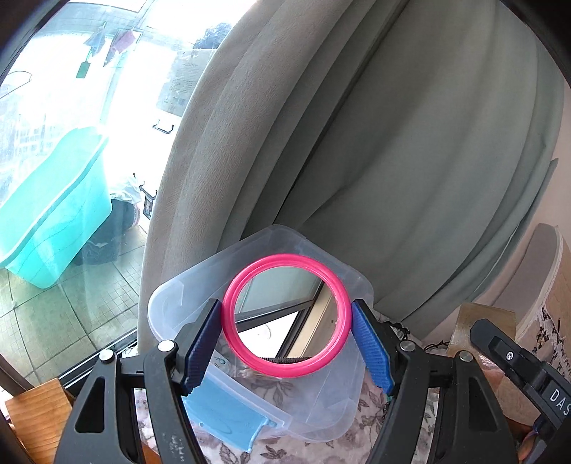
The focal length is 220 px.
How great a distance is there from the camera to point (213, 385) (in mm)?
150

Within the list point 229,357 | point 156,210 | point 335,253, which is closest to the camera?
point 156,210

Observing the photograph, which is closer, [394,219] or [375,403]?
[375,403]

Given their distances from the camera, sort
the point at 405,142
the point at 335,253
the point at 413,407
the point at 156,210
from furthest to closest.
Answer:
the point at 335,253 > the point at 405,142 > the point at 156,210 > the point at 413,407

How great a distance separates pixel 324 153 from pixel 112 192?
96.3 centimetres

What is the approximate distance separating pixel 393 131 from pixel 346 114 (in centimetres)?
11.4

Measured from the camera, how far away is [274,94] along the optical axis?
0.188 metres

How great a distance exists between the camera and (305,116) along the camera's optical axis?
407mm

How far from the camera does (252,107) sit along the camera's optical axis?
18.7 cm

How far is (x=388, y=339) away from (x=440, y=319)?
655mm

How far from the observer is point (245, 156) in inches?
8.85

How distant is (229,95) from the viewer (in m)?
0.178

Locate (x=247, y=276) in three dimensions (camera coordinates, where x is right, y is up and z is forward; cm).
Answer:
(-2.2, -1.9, 13.0)

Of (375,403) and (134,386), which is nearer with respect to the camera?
(134,386)

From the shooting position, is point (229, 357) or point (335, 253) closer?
point (229, 357)

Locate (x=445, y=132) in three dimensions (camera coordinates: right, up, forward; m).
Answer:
(0.353, 0.246, 0.339)

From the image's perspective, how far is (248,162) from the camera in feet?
0.778

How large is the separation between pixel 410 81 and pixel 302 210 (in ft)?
1.426

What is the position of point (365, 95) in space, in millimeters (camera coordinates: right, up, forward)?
(184, 341, 390)

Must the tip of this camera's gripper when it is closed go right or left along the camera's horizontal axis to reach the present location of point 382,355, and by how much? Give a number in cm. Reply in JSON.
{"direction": "right", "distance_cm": 3.8}

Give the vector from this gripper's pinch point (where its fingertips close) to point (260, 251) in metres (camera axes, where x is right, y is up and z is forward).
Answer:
(-0.039, 0.024, 0.235)

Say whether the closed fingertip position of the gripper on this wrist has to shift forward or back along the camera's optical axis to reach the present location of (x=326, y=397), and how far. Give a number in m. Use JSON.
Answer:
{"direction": "forward", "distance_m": 0.057}

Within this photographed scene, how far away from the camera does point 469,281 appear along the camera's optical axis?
426 millimetres

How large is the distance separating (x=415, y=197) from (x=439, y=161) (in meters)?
0.106

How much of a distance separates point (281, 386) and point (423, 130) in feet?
1.851

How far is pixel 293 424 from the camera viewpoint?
12.3cm

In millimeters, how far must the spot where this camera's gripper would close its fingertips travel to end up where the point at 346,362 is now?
151
